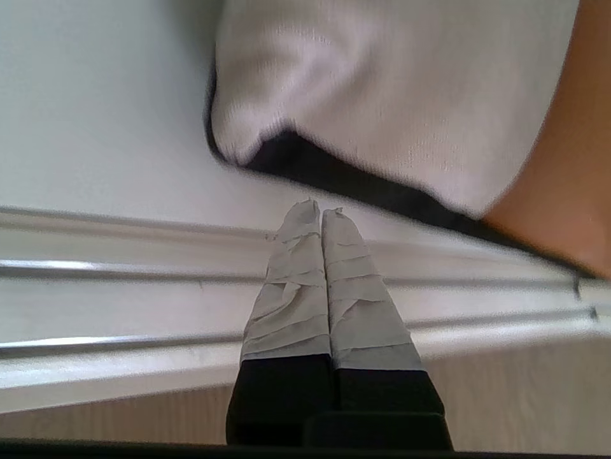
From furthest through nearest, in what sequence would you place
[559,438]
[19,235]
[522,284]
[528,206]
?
1. [559,438]
2. [522,284]
3. [528,206]
4. [19,235]

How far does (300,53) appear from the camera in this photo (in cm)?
19.9

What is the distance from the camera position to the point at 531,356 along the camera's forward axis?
688mm

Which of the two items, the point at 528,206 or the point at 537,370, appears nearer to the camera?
the point at 528,206

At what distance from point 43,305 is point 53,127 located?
99mm

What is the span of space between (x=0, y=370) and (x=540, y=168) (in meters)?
0.355

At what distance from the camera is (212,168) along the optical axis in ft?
0.925

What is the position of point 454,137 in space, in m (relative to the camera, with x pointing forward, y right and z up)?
(0.261, 0.090, 0.056)

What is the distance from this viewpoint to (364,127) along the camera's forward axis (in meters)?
0.231

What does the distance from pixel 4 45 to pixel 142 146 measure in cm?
8.5

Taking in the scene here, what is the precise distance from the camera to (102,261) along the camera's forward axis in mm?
238

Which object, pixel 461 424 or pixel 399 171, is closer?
pixel 399 171

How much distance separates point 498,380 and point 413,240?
34.0 centimetres

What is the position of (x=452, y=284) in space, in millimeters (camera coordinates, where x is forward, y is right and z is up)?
(455, 155, -58)

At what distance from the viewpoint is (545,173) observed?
0.307 metres

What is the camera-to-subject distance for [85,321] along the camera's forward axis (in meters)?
0.231

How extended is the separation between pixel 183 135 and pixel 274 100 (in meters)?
0.096

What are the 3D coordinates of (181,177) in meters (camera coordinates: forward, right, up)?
(0.269, -0.082, 0.034)

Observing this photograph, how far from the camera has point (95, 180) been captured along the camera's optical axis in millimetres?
237

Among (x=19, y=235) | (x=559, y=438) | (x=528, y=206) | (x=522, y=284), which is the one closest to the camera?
(x=19, y=235)

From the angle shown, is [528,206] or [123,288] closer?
[123,288]

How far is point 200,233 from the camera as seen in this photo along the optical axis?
278mm

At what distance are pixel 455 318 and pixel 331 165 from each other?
0.932 ft
